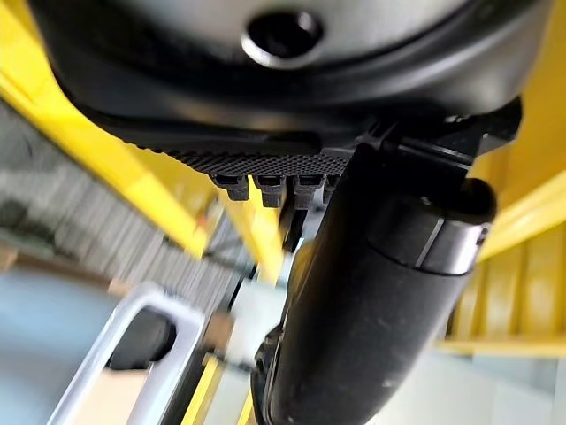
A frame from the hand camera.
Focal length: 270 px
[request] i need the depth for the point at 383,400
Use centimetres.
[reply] about 8.6cm
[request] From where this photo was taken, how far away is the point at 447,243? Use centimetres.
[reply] about 6.1cm
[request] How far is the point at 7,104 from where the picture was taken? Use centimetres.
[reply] about 59.2cm
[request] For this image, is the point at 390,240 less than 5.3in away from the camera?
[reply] yes
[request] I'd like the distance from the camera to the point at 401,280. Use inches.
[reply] about 2.7in
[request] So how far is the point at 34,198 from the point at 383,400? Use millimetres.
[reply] about 963mm
